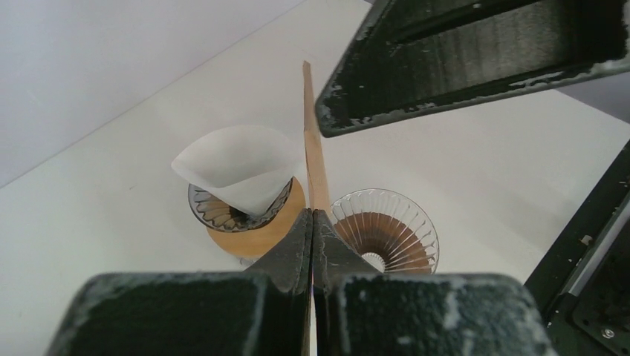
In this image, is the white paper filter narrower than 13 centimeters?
yes

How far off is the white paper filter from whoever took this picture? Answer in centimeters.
34.7 centimeters

